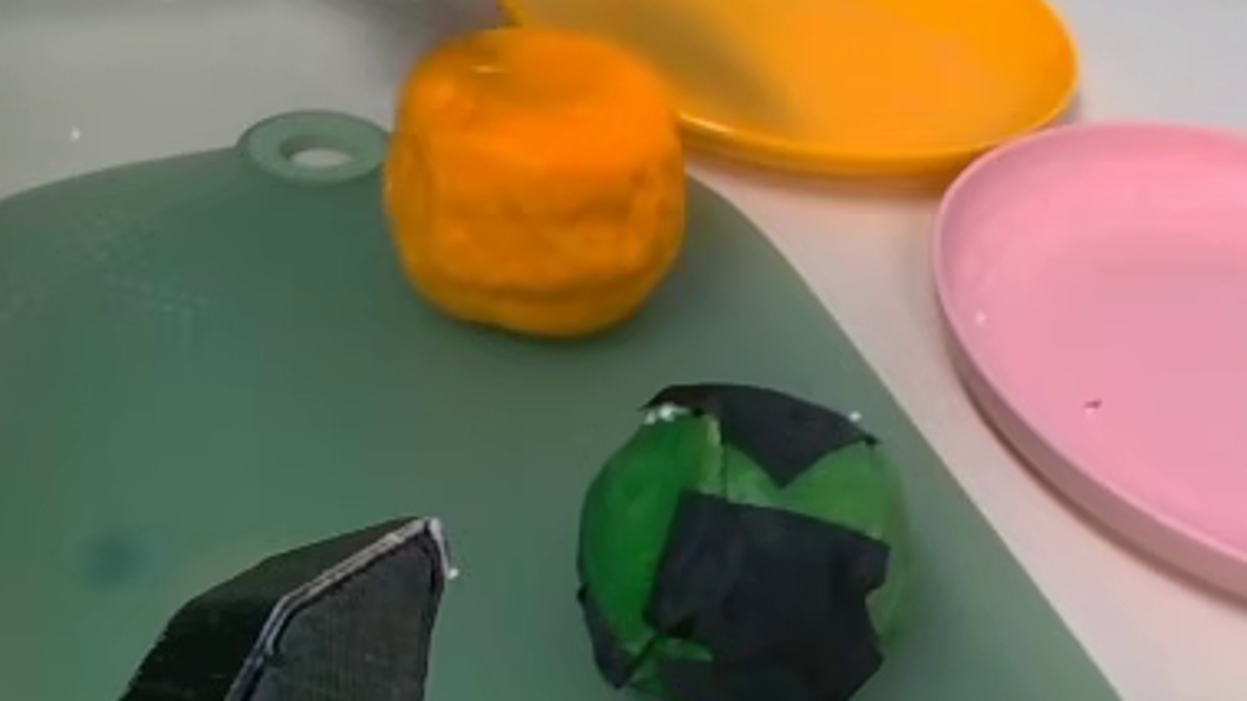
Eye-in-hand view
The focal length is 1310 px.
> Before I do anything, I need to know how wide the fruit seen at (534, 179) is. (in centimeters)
6.6 cm.
